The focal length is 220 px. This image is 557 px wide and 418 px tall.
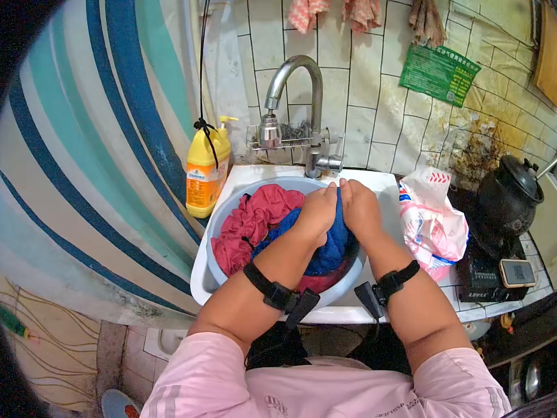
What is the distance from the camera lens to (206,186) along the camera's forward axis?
19.26 inches

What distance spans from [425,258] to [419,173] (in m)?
0.182

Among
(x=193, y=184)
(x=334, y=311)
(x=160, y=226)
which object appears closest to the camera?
(x=334, y=311)

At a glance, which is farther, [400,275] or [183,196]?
[183,196]

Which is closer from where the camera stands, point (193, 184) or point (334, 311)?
point (334, 311)

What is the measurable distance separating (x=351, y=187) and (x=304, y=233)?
130 millimetres

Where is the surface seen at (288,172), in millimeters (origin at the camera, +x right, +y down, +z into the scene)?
(27, -104, 605)

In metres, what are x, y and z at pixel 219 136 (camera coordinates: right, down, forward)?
(-0.151, -0.181, 0.503)

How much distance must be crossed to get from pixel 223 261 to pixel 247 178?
0.918 ft

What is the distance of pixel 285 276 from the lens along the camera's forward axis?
30.2 cm

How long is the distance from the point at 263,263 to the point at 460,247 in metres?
0.429

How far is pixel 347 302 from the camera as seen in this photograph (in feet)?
1.177

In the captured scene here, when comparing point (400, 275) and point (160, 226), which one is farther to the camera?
point (160, 226)

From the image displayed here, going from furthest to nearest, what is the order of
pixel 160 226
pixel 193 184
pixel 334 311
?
pixel 193 184 → pixel 160 226 → pixel 334 311

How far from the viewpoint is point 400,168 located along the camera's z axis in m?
0.547

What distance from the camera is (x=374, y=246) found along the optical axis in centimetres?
32.3

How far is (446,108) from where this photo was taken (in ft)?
1.271

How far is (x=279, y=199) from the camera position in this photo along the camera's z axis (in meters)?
0.514

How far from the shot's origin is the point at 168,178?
1.470 feet

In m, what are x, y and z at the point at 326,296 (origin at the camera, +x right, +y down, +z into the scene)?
(0.084, 0.160, 0.362)

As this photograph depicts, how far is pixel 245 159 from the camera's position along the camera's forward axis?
65.9 cm

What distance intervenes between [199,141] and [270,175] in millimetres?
237

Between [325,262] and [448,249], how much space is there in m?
0.302
